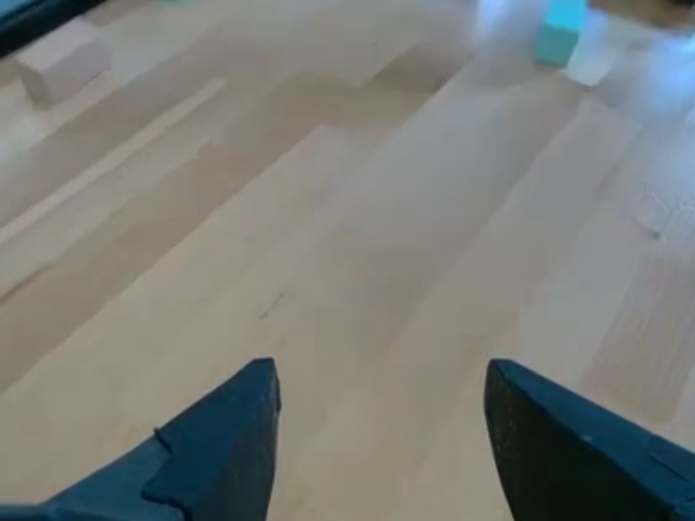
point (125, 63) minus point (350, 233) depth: 8.9 cm
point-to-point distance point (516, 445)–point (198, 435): 4.7 cm
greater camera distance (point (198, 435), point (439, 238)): point (439, 238)
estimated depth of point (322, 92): 46.2 cm
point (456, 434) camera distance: 30.4 cm
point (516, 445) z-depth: 8.9 cm
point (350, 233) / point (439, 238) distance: 5.7 cm
